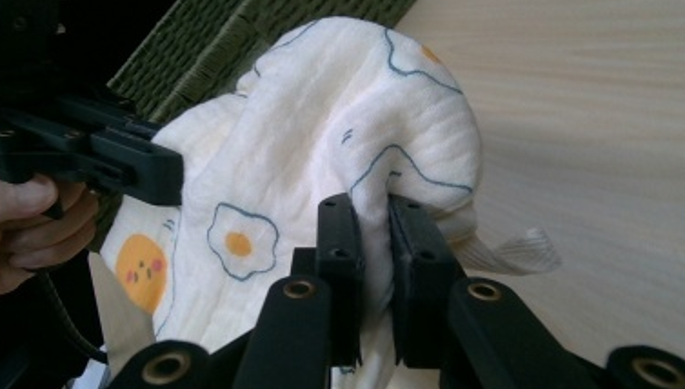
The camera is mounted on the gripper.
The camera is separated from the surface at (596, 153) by 21.6 centimeters.
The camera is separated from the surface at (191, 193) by 14.3 centimeters.
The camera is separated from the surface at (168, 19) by 50.6 centimeters.
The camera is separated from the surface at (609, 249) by 18.9 centimeters.
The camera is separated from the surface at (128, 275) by 17.5 centimeters.
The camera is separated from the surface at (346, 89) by 10.3 centimeters.
